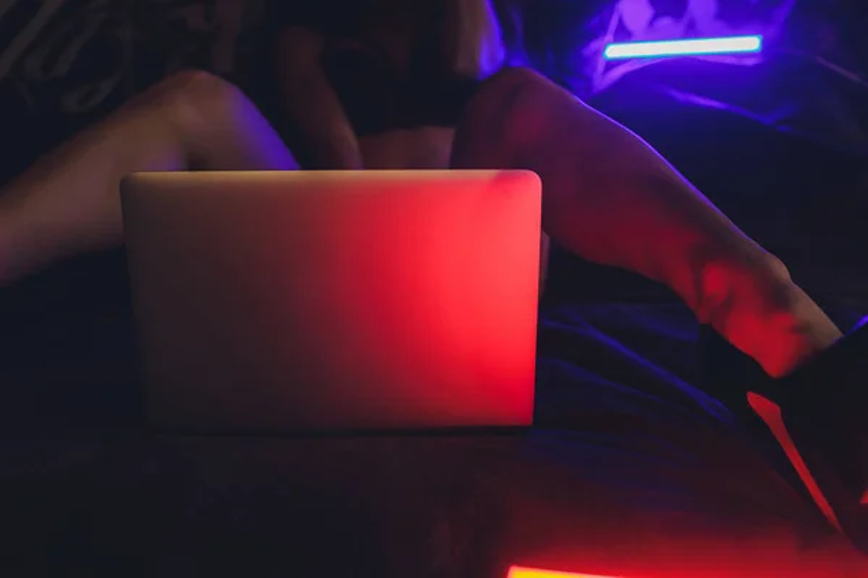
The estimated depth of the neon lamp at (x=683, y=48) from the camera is 1617 millimeters.
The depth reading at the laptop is 926 millimeters.
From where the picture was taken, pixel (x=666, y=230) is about 1013 millimeters away.
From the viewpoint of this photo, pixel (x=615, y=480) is 908 millimeters away.
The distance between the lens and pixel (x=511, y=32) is 1589 millimeters.
